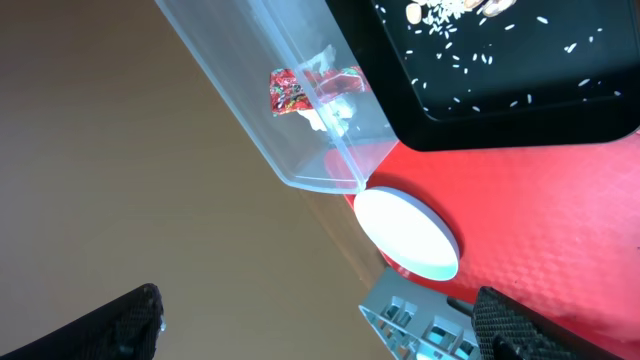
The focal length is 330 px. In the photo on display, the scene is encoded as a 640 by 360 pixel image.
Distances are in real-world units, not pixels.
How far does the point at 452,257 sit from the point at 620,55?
0.302 meters

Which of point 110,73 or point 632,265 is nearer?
point 632,265

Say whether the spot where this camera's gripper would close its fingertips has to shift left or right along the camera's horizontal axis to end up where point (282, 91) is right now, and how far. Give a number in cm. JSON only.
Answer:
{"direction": "left", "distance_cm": 4.1}

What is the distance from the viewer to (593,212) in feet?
0.901

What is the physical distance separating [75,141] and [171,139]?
14.7 cm

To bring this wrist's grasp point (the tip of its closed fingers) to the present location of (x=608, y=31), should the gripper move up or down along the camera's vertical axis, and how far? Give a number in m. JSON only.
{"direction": "up", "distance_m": 0.124}

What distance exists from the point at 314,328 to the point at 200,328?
0.272 meters

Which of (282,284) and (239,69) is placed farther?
(282,284)

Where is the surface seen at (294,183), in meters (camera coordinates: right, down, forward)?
(-0.031, 0.006, 0.443)

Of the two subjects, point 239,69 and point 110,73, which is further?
point 110,73

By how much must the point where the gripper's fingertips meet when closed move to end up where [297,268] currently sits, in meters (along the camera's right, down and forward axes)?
(-0.045, 0.172, 0.655)

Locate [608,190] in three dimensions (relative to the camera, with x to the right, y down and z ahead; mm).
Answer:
(231, 9, 255)

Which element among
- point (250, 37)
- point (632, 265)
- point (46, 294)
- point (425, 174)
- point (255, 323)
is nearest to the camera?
point (632, 265)

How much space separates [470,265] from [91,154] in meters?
0.621

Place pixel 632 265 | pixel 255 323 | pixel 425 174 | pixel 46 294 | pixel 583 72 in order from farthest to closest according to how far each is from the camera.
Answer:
pixel 255 323 → pixel 46 294 → pixel 425 174 → pixel 632 265 → pixel 583 72

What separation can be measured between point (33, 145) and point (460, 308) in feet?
2.341

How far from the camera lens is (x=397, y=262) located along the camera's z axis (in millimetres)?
553

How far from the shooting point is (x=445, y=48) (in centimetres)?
27.3

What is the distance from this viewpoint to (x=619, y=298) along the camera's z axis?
1.025ft

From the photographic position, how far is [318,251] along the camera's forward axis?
78.0cm

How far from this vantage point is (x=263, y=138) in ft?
1.436

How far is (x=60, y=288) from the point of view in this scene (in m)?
0.523

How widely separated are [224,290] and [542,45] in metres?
0.645

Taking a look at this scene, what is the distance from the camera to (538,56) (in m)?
0.229

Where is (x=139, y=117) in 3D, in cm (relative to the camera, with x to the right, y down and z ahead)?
(-31.6, -10.9, 57.5)

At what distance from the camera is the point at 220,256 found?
2.151 ft

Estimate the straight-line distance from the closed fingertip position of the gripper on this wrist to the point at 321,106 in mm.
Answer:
214
